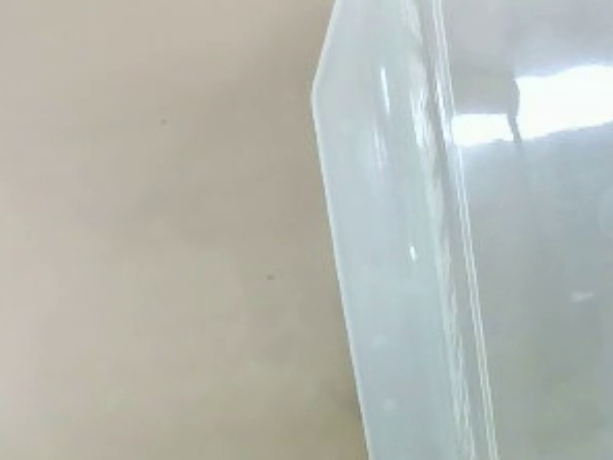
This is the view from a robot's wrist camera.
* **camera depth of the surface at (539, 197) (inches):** 7.3
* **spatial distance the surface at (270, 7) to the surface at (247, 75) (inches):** 0.8
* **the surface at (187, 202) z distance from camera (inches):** 8.2
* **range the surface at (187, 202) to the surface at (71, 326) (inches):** 2.2
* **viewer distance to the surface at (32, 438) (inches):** 9.3
